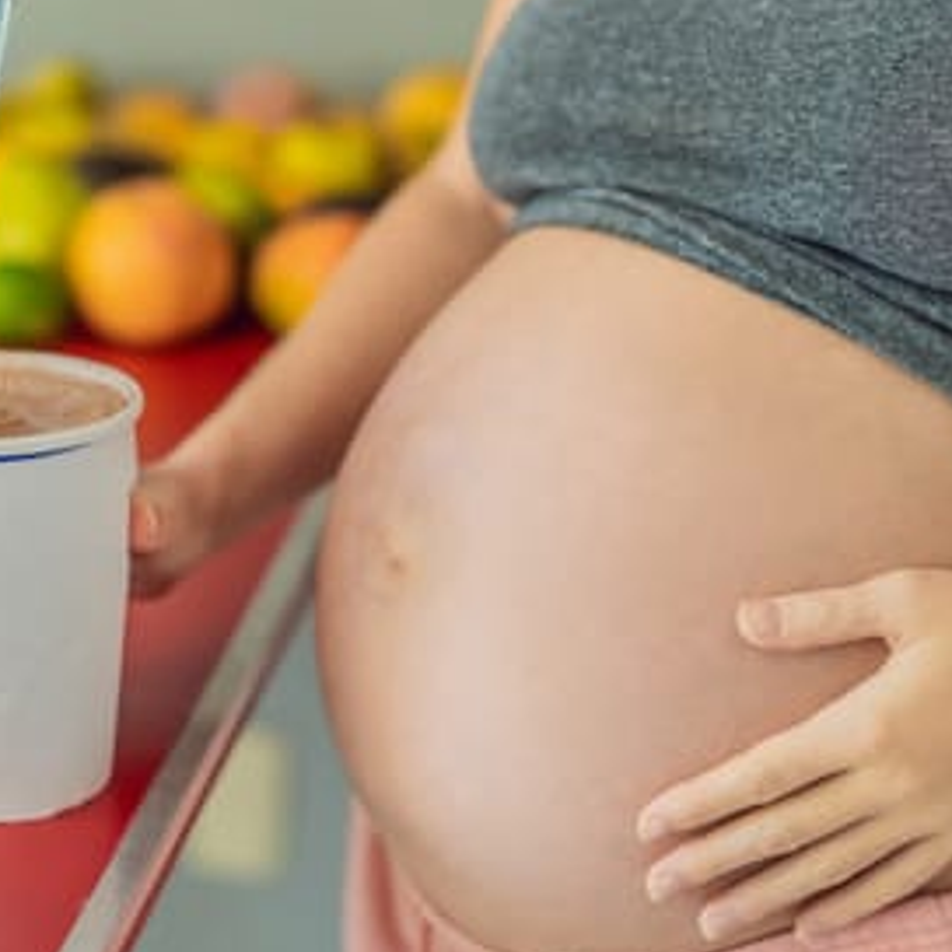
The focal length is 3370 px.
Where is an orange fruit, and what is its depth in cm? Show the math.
Position in the image: (152, 264)
Opposite edges: (85, 211), (218, 320)
Apparent size = sqrt((218 - 85)**2 + (320 - 211)**2) = 172 px
Real size ~ 8.0 cm
Distance from the camera = focal length * real size / apparent size = 3370 * 8.0 / 172 = 156.7 cm
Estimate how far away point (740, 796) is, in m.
1.03
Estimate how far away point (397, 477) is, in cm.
114.0
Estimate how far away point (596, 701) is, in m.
1.07
